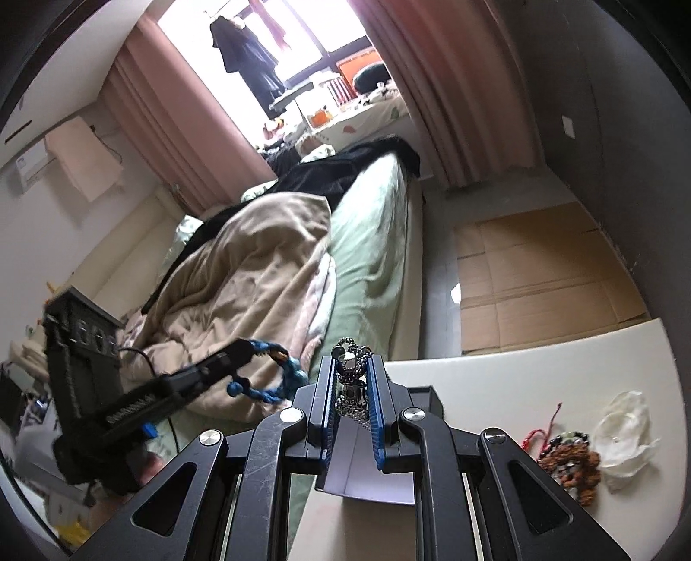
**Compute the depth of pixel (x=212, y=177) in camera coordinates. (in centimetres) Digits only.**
168.6

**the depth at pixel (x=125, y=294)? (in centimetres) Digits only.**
150.3

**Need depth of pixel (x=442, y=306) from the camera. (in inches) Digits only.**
36.3

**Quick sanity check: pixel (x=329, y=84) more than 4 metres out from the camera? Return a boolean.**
False

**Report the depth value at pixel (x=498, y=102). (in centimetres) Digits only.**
90.3

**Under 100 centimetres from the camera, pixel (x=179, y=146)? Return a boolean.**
False

